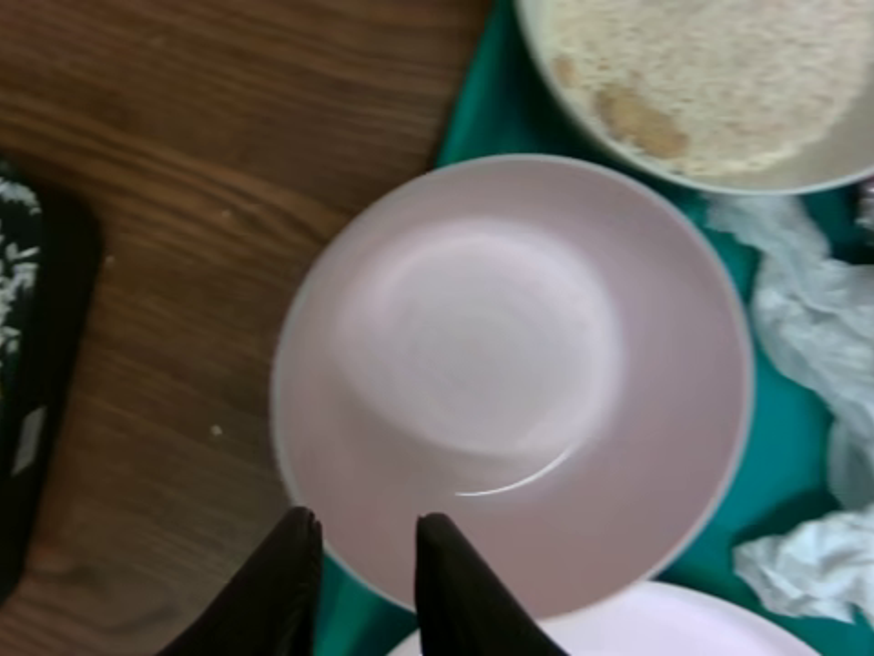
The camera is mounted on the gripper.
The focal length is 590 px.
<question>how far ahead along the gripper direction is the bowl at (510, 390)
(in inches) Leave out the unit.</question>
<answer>3.7</answer>
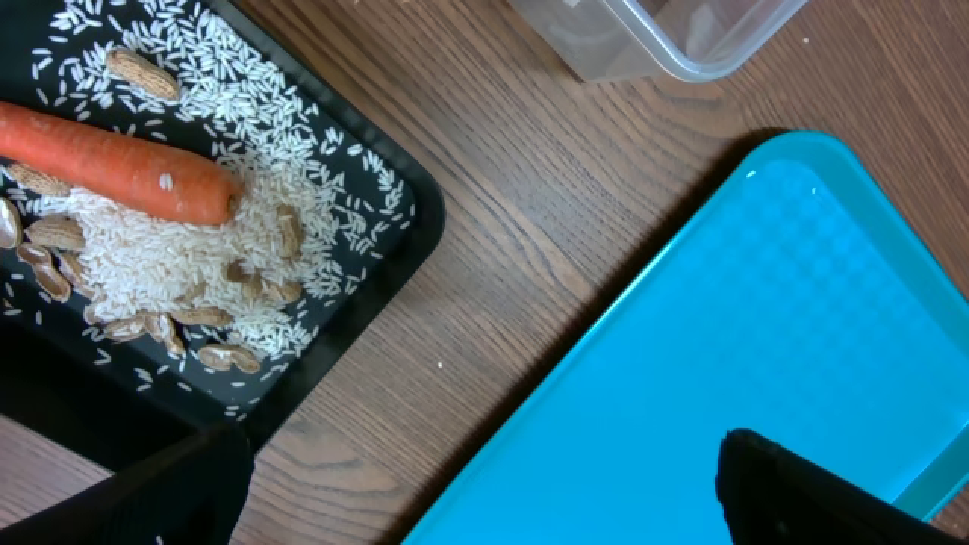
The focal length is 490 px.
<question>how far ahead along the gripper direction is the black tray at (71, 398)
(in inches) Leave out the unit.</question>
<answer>4.0</answer>
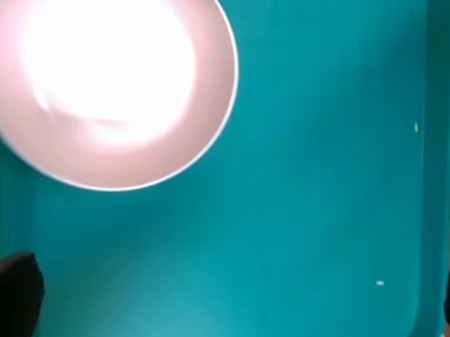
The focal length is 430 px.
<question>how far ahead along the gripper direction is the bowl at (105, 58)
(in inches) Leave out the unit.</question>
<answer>6.2</answer>
